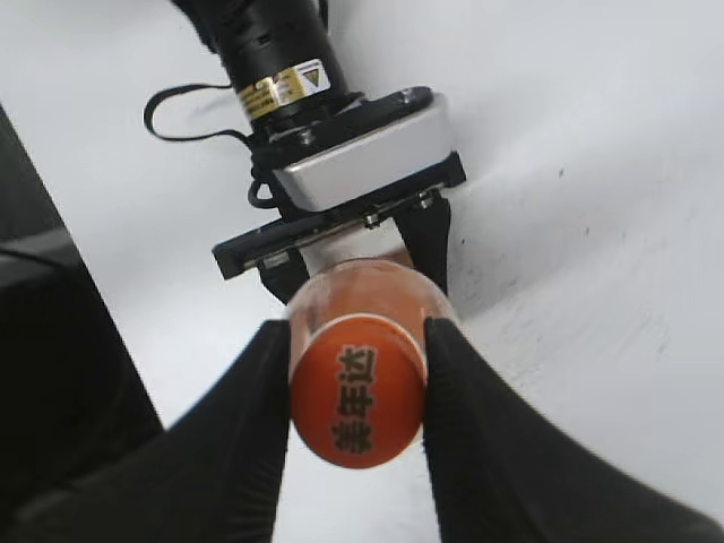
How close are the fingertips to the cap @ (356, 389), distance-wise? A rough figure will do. Roughly 1 cm.
